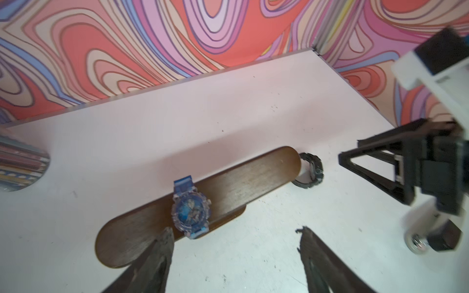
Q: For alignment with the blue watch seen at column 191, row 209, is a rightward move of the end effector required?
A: No
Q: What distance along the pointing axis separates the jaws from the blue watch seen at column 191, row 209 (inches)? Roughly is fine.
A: 2
